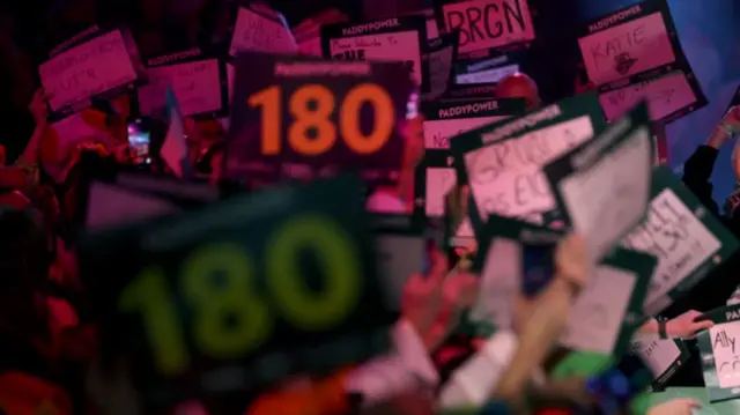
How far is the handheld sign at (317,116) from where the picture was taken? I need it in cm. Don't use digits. Two hundred seventy-two centimetres
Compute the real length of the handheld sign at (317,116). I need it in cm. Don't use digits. Forty centimetres
